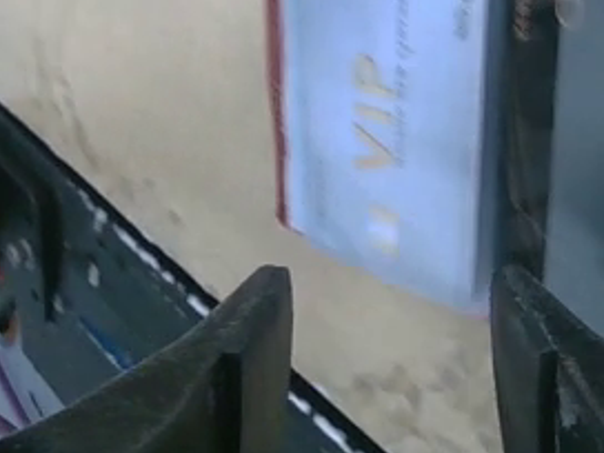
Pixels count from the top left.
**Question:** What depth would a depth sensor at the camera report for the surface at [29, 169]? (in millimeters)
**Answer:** 402mm

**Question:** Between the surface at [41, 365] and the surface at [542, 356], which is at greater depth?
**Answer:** the surface at [41, 365]

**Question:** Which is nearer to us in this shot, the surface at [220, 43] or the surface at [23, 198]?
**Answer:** the surface at [220, 43]

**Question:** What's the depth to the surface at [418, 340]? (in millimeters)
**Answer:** 221mm

